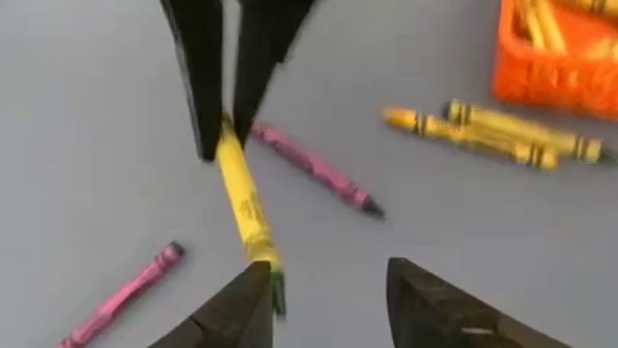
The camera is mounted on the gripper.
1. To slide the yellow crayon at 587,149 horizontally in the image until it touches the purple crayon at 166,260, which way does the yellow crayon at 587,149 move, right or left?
left
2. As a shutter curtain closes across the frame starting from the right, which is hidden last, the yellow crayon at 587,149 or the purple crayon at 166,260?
the purple crayon
